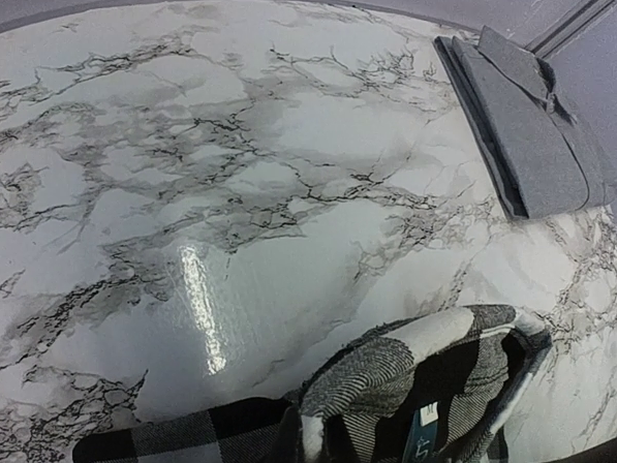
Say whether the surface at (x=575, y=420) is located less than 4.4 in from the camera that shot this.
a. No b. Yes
a
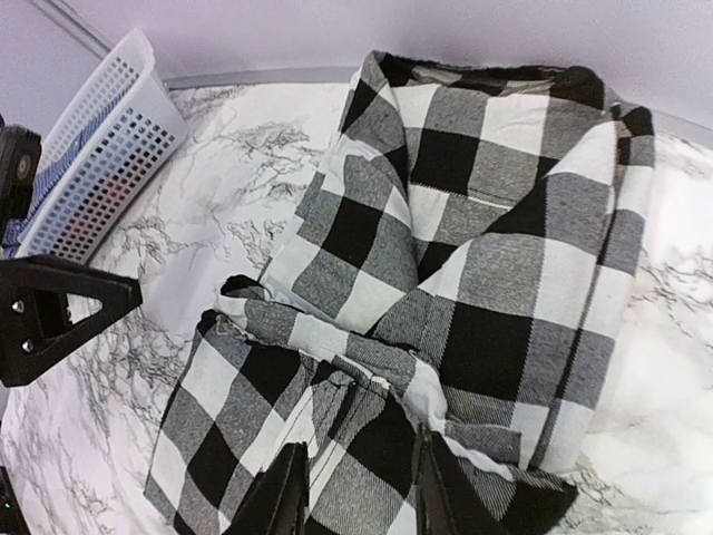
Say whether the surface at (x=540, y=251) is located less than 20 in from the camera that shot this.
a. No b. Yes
b
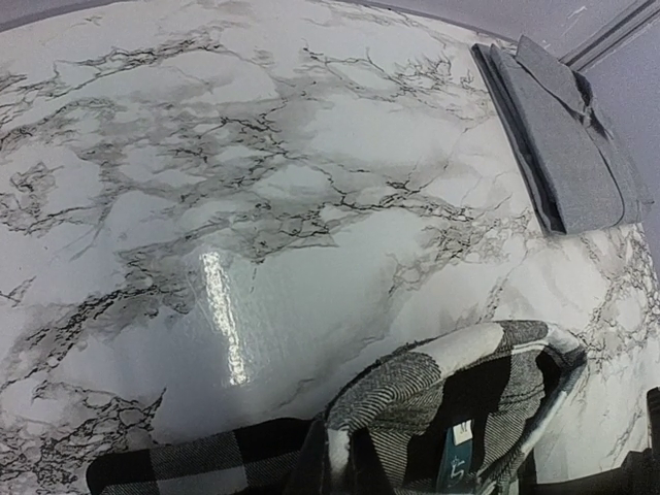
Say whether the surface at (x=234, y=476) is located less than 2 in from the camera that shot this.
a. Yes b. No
b
